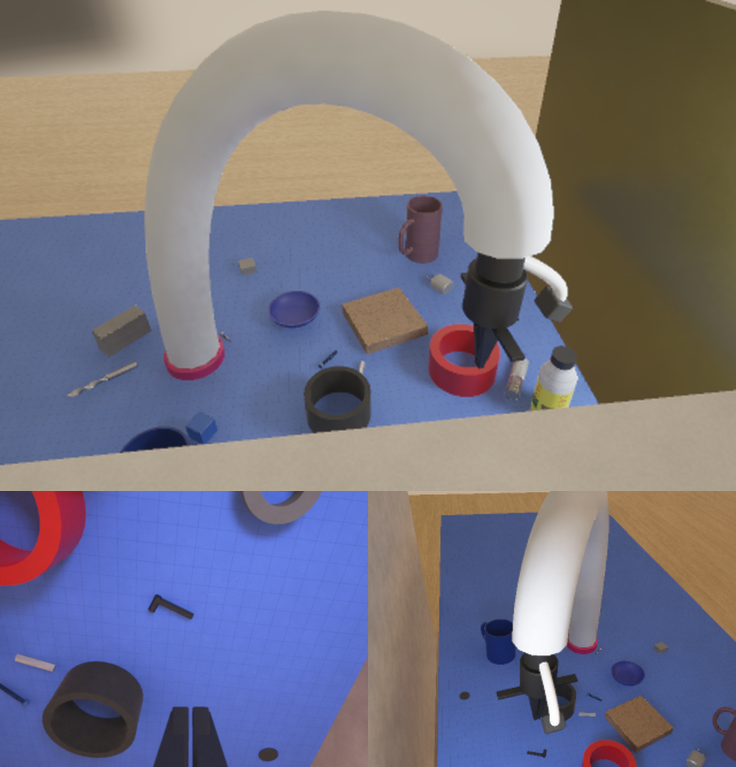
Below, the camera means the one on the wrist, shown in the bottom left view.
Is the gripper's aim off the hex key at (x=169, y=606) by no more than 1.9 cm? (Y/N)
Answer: N
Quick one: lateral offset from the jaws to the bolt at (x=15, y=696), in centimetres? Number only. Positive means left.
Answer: 19.5
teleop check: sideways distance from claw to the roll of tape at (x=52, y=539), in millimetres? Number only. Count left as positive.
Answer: 92
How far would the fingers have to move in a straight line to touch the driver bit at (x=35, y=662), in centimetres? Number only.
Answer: 25.1
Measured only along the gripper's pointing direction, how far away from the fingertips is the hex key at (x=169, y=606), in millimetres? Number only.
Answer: 166
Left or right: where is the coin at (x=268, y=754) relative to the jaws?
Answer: right
